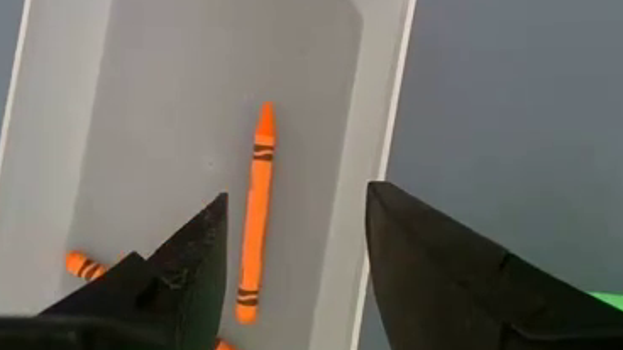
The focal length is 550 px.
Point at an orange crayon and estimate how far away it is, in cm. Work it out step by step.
Position in the image: (264, 132)
Edges: (245, 323), (268, 101)
Apparent size = √((268 − 245)² + (323 − 101)²) = 223 px
True size ≈ 9.5 cm
Distance from the camera = focal length × true size / apparent size = 550 × 9.5 / 223 = 23.4 cm
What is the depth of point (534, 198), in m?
0.230
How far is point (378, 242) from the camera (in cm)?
9.5
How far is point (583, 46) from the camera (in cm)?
23.2
